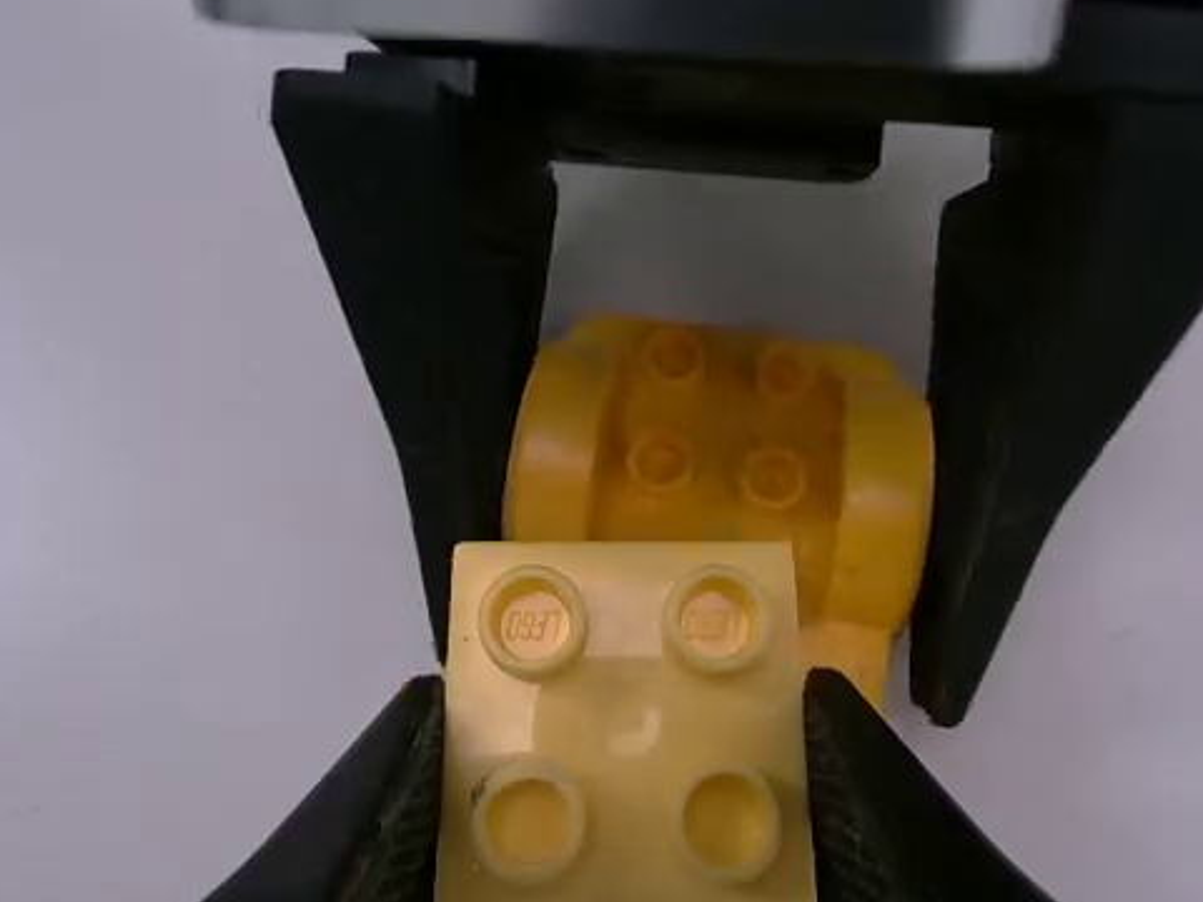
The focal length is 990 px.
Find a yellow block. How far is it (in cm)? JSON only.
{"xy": [625, 750], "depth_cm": 8.6}
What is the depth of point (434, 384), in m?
0.115
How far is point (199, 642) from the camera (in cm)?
15.2
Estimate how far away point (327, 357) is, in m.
0.173
